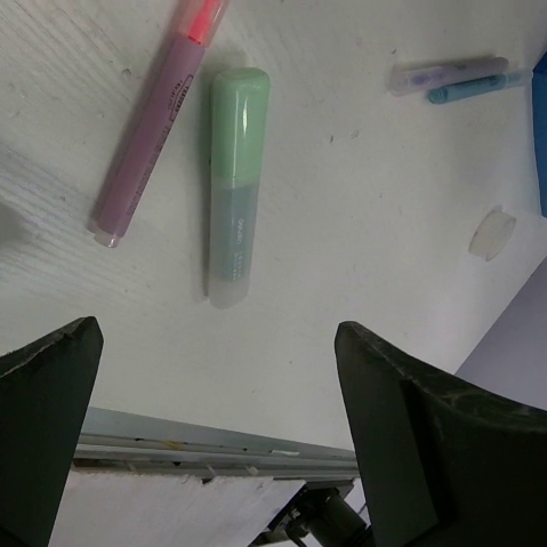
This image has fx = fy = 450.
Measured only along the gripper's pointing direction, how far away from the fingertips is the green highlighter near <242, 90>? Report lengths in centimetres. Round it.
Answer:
about 8cm
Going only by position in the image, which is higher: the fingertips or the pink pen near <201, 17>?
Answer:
the pink pen near <201, 17>
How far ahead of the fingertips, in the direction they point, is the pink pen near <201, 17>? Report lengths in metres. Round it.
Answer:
about 0.08m
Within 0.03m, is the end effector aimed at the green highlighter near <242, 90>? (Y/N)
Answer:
N
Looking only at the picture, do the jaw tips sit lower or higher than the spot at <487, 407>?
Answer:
higher
